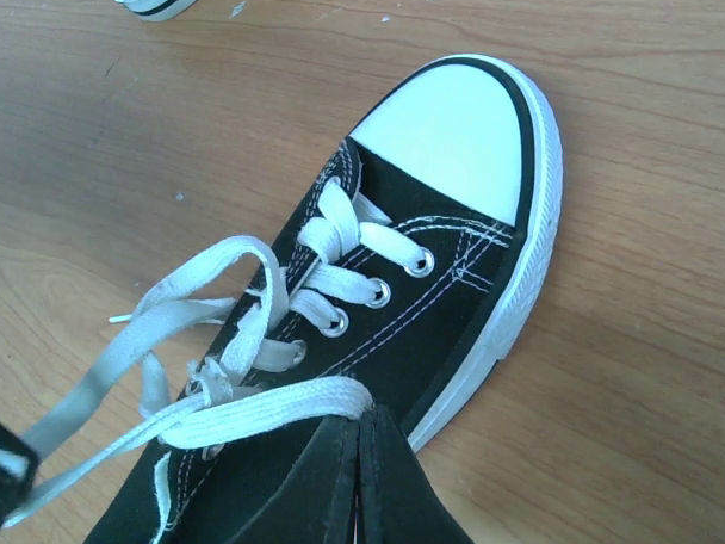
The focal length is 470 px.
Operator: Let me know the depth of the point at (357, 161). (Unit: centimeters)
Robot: It's 15.4 centimeters away.
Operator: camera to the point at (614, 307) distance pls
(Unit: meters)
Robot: I'd say 0.154 meters.
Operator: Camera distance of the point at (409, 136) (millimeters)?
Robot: Somewhere near 155 millimeters.
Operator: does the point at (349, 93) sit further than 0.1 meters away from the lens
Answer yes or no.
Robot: Yes
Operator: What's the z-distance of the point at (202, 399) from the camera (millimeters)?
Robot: Around 106 millimeters.
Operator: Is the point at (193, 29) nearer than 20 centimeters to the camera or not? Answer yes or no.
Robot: No
